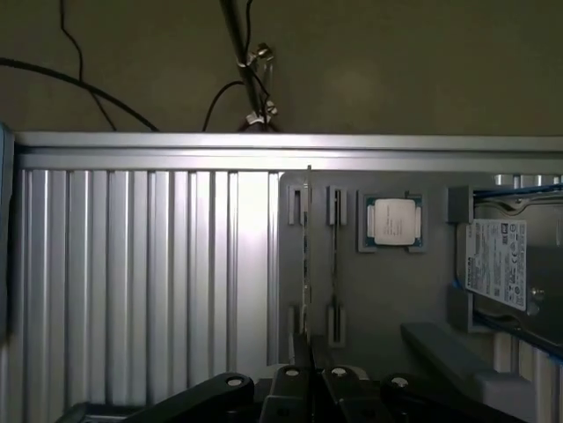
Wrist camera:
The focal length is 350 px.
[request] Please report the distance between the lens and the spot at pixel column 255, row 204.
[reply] 34.0 centimetres.
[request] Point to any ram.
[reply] column 306, row 256
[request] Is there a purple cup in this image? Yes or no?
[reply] No.
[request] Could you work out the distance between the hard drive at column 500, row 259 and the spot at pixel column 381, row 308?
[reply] 11.5 centimetres.
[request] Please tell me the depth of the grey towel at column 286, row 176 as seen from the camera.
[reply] There isn't a grey towel in this view.
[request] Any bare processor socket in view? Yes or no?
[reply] No.
